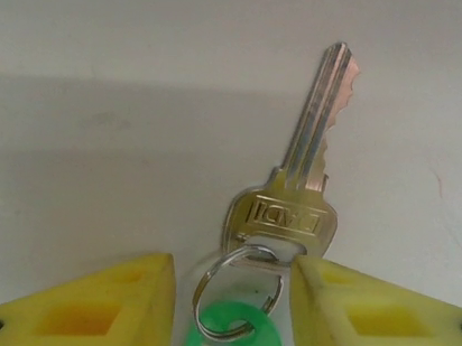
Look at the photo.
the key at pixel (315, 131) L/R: Right
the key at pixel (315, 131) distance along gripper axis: 13 mm
